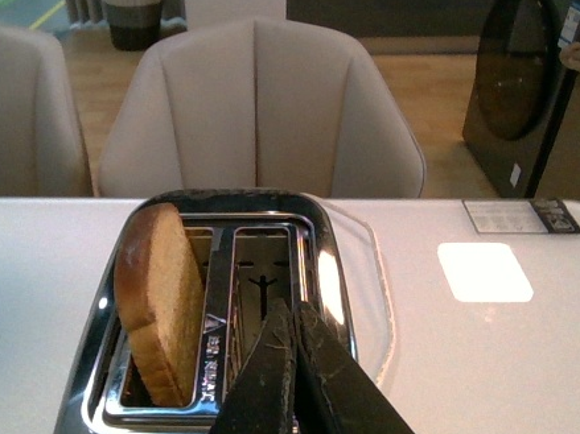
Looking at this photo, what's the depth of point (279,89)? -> Roughly 0.862 meters.
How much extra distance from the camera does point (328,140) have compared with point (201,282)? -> I'd say 0.489 meters.
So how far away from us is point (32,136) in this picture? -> It's 0.858 meters away.
